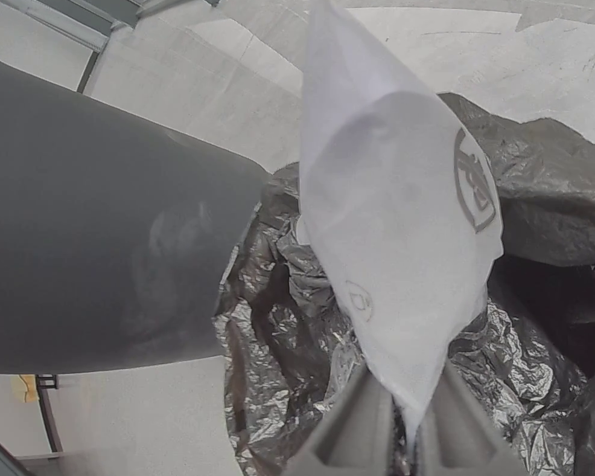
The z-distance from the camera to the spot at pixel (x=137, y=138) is 29.6 centimetres.
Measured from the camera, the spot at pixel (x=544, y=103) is 22.6 centimetres away.
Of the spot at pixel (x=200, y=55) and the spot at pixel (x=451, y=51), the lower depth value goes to the spot at pixel (x=451, y=51).
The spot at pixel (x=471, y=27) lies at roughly 27.9 centimetres from the camera.
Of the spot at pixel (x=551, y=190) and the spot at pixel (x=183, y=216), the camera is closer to the spot at pixel (x=551, y=190).
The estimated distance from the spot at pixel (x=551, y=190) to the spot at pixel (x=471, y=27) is 33.6 centimetres.
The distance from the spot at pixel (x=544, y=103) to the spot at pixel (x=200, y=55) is 86.6 centimetres.
